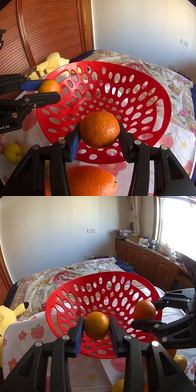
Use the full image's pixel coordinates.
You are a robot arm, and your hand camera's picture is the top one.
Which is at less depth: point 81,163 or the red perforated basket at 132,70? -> Point 81,163
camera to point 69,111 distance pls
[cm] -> 21.6 cm
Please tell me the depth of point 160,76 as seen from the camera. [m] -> 0.811 m
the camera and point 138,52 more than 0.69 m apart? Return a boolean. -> True
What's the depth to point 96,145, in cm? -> 8.4 cm
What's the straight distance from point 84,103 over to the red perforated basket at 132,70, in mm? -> 153 mm
